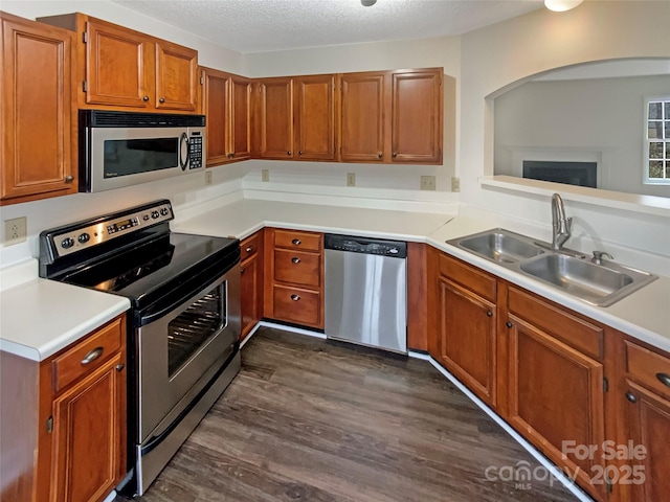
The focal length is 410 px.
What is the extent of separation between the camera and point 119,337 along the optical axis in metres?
1.72

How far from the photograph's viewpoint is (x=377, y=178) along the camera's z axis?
361cm

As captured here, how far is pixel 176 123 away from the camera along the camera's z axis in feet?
7.78

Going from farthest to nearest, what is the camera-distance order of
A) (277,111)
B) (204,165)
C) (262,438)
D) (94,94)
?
(277,111) > (204,165) > (262,438) > (94,94)

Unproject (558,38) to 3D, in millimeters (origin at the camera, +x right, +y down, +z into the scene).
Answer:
(1313, -1252, 2426)

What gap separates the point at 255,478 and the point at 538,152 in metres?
5.72

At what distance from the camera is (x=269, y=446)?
216cm

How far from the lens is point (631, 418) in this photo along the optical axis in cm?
155

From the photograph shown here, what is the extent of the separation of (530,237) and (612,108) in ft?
13.5

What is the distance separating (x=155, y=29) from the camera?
8.86 feet

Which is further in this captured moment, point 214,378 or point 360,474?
point 214,378

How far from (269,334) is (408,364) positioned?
115cm

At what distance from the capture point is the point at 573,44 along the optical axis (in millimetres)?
2352

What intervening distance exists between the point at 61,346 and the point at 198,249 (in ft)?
3.57

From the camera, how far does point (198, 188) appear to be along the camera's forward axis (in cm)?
338

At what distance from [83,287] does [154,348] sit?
43 centimetres

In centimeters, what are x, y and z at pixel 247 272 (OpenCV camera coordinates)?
(-66, 16, 312)

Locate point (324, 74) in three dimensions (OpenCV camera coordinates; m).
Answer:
(-0.09, -1.39, 3.24)

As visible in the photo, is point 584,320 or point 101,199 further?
point 101,199

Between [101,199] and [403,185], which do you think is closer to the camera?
[101,199]

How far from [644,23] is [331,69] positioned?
2184 mm

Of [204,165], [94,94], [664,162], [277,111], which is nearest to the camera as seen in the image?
[94,94]

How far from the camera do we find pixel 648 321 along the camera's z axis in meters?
1.50
